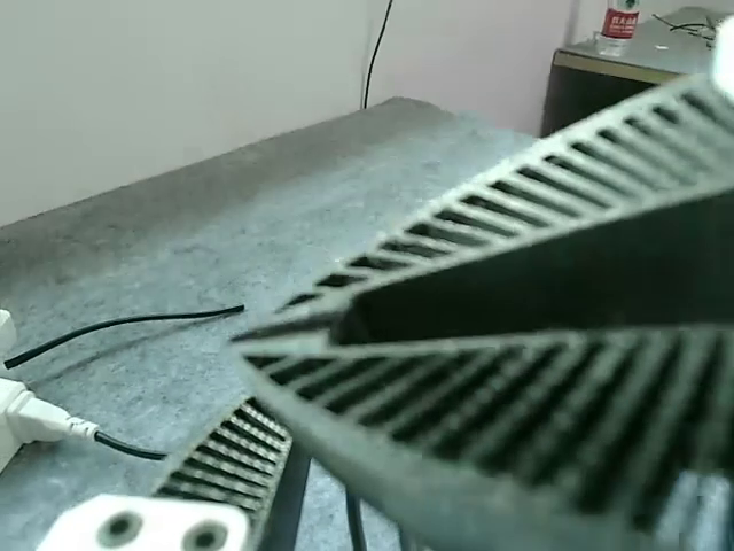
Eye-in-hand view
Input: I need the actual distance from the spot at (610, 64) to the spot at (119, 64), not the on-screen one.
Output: 902 mm
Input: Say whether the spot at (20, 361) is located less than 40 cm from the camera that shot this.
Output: Yes
